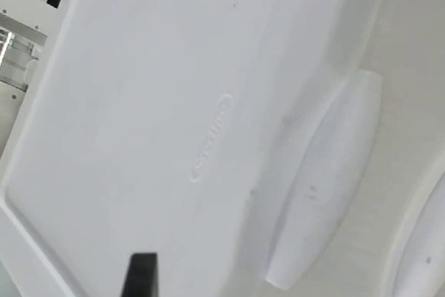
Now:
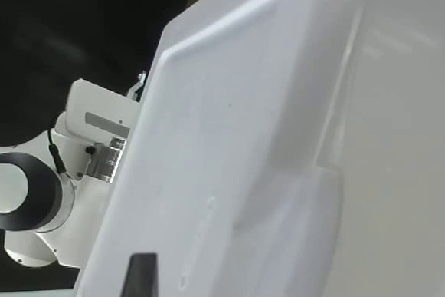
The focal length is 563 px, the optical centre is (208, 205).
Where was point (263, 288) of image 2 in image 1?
[308, 176]
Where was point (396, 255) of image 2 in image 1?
[398, 151]
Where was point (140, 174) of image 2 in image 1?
[81, 70]
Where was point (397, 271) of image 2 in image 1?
[397, 164]
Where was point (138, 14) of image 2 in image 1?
out of view
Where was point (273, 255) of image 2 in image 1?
[316, 147]
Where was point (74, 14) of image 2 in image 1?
out of view
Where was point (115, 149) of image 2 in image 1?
out of view
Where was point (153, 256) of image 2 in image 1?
on the gripper
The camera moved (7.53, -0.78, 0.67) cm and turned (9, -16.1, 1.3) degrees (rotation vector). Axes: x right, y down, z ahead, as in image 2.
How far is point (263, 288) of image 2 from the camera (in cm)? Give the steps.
In image 1: (308, 176)
Lens distortion: small
Without the rotation = (308, 176) rotated by (-9, 16.1, -1.3) degrees = (486, 262)
Disparity in x = 486 - 263 = 223 px
Pixels from centre = 486 - 208 = 278 px
Depth = (focal length * move right - pixels from centre * move ahead) / disparity = (563 * 7.53 - 278 * 0.67) / 223 = (4239.39 - 186.26) / 223 = 4053.13 / 223 = 18.2 cm
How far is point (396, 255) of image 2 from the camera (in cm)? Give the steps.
In image 1: (398, 151)
Lens distortion: small
Without the rotation = (398, 151) rotated by (-9, 16.1, -1.3) degrees = (597, 232)
Disparity in x = 597 - 396 = 201 px
Pixels from centre = 597 - 208 = 389 px
Depth = (focal length * move right - pixels from centre * move ahead) / disparity = (563 * 7.53 - 389 * 0.67) / 201 = (4239.39 - 260.63) / 201 = 3978.76 / 201 = 19.8 cm
